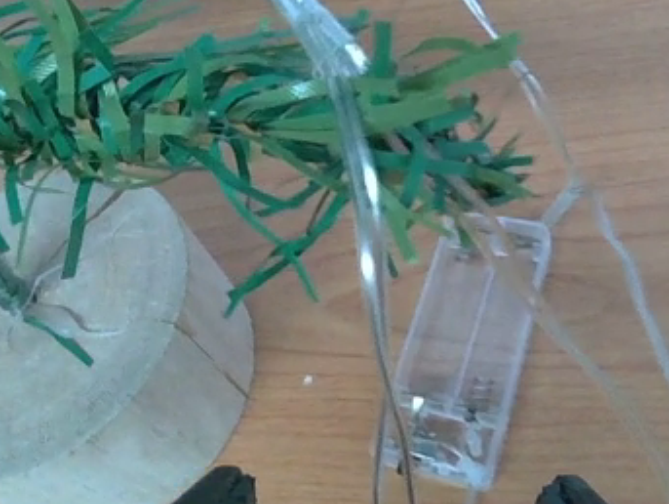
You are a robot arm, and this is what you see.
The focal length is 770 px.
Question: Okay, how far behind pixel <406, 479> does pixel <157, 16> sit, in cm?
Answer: 14.0 cm

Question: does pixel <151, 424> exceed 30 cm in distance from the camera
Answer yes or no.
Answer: no

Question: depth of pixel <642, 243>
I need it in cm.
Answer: 22.3 cm

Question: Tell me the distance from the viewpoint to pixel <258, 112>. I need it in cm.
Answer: 9.3 cm

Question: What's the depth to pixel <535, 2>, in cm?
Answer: 28.9 cm

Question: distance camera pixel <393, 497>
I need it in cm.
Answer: 20.4 cm

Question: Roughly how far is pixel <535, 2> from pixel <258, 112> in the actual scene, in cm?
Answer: 22.9 cm

